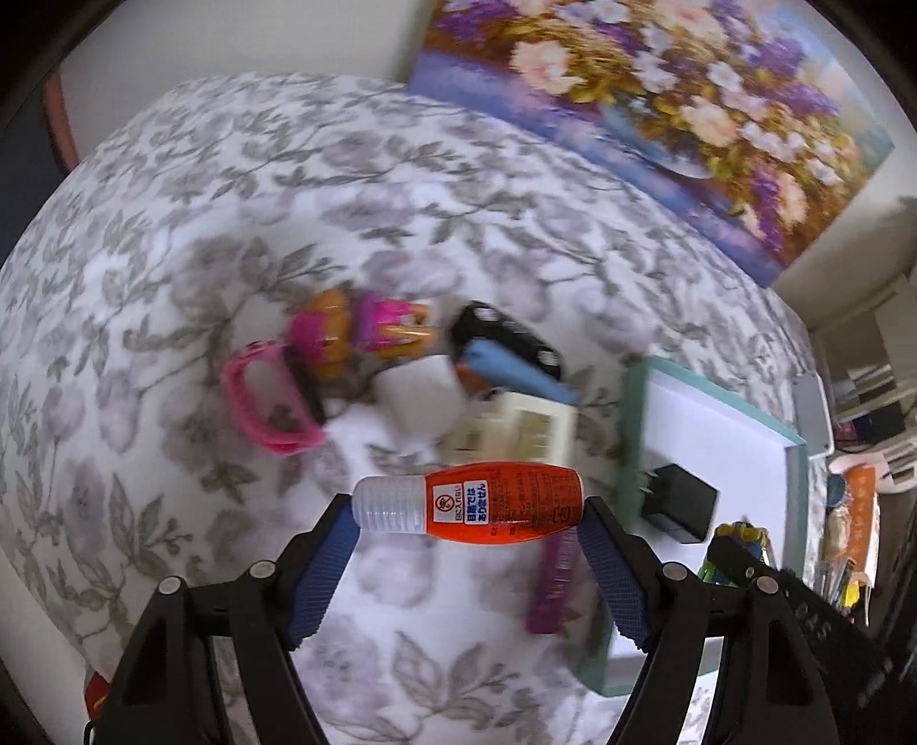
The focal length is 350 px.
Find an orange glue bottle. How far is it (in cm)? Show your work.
Position in the image: (475, 502)
Edges: (466, 465), (469, 543)
Span in pixels = sqrt((469 - 466)^2 + (543 - 465)^2) = 78 px
True span ≈ 2.5 cm
Depth = focal length * true span / span in pixels = 350 * 2.5 / 78 = 11.2 cm
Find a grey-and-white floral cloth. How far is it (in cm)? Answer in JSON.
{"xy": [246, 195], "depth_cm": 21.9}
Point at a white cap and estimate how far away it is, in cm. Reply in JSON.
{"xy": [387, 502], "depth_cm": 10.5}
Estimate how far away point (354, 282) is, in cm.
21.8
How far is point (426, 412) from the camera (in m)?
0.18
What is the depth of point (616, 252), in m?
0.29
